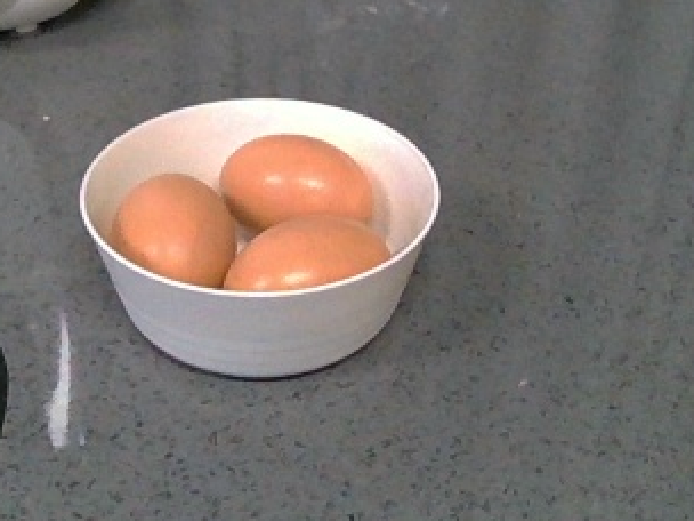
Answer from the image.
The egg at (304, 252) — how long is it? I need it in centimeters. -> Estimated 4.6 cm.
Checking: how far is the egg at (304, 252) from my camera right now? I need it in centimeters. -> The egg at (304, 252) sits about 27.5 cm away.
